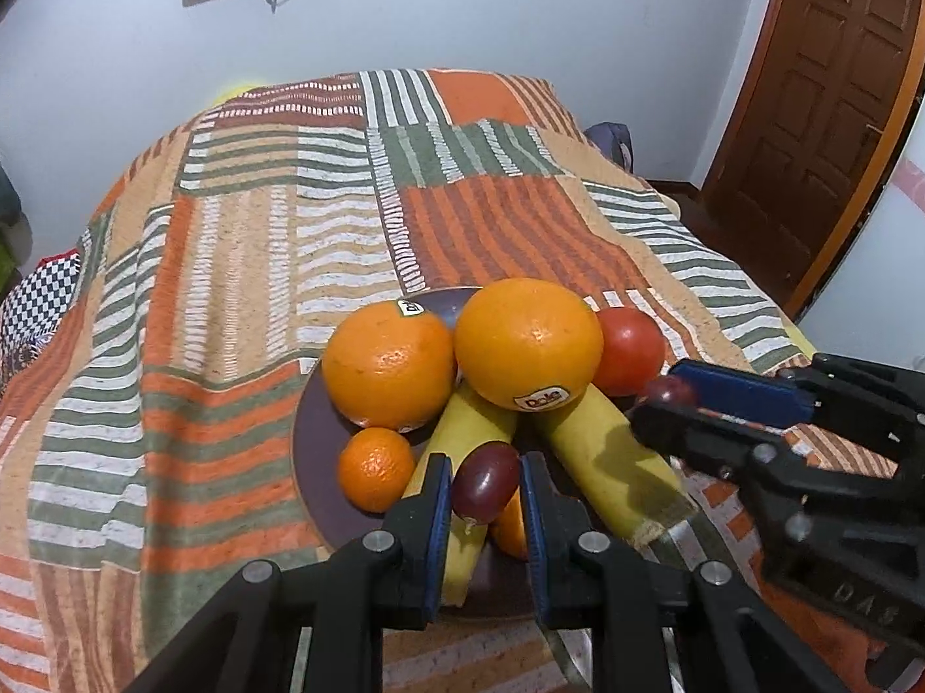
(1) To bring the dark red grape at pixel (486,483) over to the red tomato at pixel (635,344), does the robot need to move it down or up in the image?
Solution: Up.
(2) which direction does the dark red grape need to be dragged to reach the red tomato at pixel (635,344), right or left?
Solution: Right.
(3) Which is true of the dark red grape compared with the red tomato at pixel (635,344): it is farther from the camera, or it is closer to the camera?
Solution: Closer.
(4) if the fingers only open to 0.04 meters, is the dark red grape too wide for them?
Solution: No.
